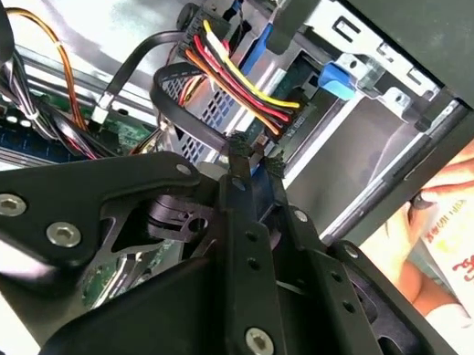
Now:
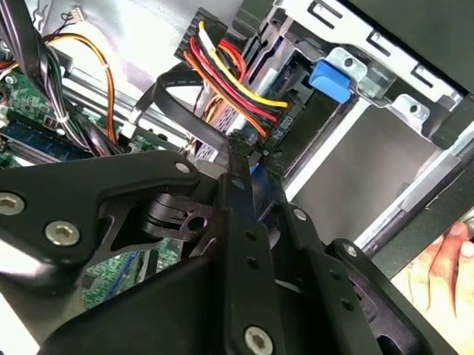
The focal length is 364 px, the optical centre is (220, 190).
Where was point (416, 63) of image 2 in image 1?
[412, 66]
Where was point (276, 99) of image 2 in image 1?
[286, 99]
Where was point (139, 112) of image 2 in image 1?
[111, 97]
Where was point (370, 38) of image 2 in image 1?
[379, 48]
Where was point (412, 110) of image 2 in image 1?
[397, 100]
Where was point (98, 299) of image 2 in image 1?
hidden
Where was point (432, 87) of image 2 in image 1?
[420, 84]
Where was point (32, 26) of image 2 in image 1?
[10, 28]
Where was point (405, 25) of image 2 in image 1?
[410, 37]
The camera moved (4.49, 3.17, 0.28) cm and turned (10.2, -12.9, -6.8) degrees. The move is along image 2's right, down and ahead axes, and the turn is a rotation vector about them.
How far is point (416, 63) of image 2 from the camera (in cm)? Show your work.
In image 1: (412, 66)
Lens distortion: small
Corrected for the turn = (412, 66) rotated by (-10.2, 12.9, 6.8) degrees = (533, 152)
Shift in x = 533 - 416 = 117 px
Pixels from centre = 533 - 220 = 313 px
Depth = (focal length × move right - pixels from centre × move ahead) / shift = (364 × 4.49 - 313 × 0.28) / 117 = (1634.36 - 87.64) / 117 = 1546.72 / 117 = 13.2 cm
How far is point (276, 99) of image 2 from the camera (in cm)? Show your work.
In image 1: (286, 99)
Lens distortion: small
Corrected for the turn = (286, 99) rotated by (-10.2, 12.9, 6.8) degrees = (380, 175)
Shift in x = 380 - 276 = 104 px
Pixels from centre = 380 - 220 = 160 px
Depth = (focal length × move right - pixels from centre × move ahead) / shift = (364 × 4.49 - 160 × 0.28) / 104 = (1634.36 - 44.8) / 104 = 1589.56 / 104 = 15.3 cm
